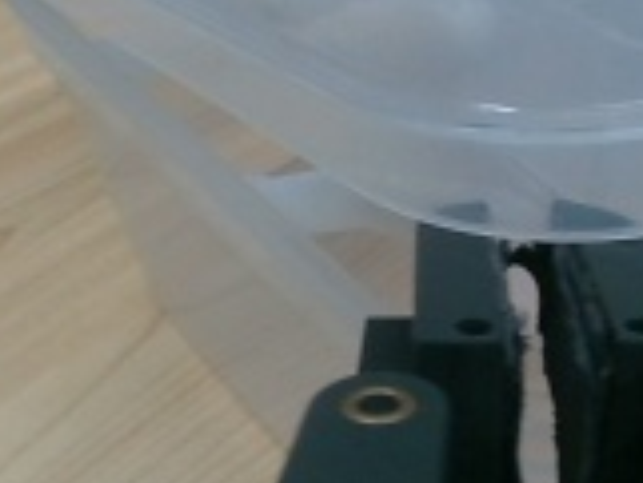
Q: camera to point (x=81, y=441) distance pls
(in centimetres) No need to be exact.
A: approximately 23 cm
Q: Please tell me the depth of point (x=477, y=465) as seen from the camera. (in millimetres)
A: approximately 83 mm
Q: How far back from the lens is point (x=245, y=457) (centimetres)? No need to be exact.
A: approximately 22 cm
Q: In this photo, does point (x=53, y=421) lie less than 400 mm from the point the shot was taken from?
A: yes
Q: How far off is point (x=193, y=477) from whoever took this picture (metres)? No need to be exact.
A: approximately 0.22 m
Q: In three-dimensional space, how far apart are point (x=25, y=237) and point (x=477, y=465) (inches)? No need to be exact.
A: approximately 9 in
